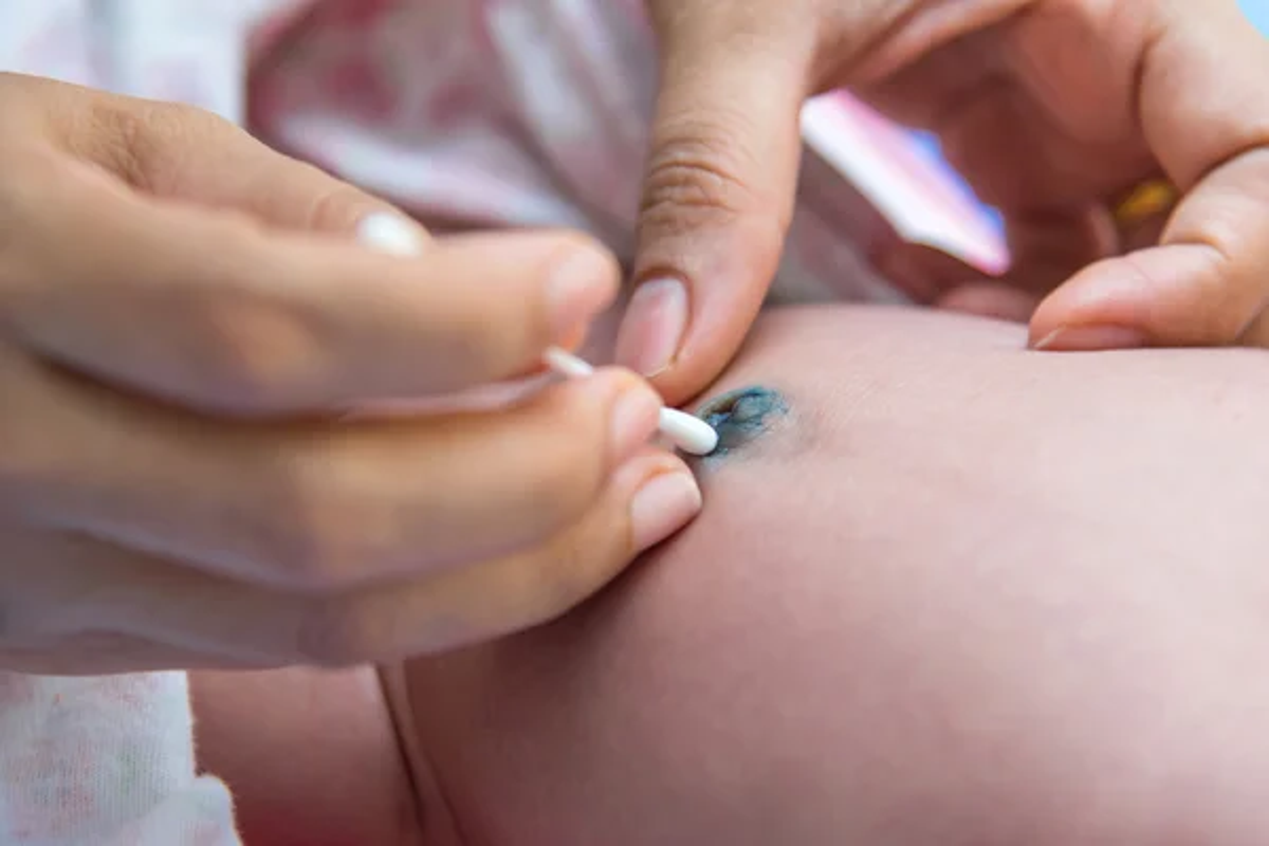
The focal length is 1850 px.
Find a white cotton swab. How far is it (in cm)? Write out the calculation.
Pixel: (553, 358)
Edge pixels: (362, 223), (709, 451)
Size in the image = sqrt((709 - 362)^2 + (451 - 223)^2) = 415 px
Physical size ≈ 5.4 cm
Distance = focal length * physical size / size in the image = 1850 * 5.4 / 415 = 24.1 cm
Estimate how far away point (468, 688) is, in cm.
29.9
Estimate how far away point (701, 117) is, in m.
0.33
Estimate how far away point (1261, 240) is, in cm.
34.1
